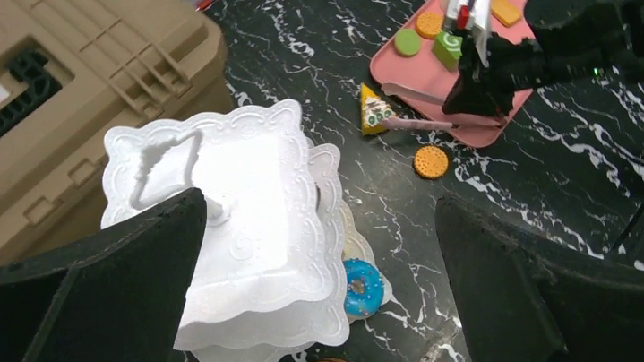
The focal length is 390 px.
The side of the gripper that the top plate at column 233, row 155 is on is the left.
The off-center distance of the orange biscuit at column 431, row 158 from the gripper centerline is 151 mm to the right.
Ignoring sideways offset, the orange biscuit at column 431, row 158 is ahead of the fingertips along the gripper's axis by 259 mm.
